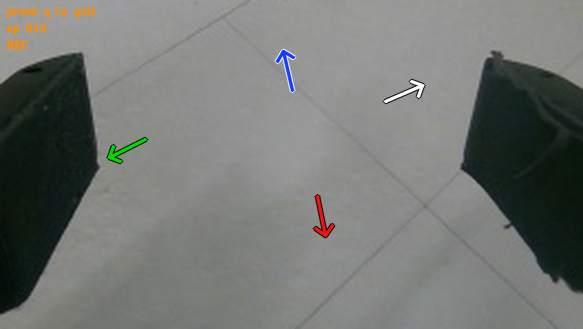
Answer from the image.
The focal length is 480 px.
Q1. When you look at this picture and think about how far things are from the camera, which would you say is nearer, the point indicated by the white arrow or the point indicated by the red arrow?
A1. The point indicated by the red arrow

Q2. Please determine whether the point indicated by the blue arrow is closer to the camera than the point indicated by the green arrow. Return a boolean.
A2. False

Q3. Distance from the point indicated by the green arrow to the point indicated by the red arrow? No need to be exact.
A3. Approximately 3 in

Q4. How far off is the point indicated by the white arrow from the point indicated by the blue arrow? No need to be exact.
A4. Approximately 2 in

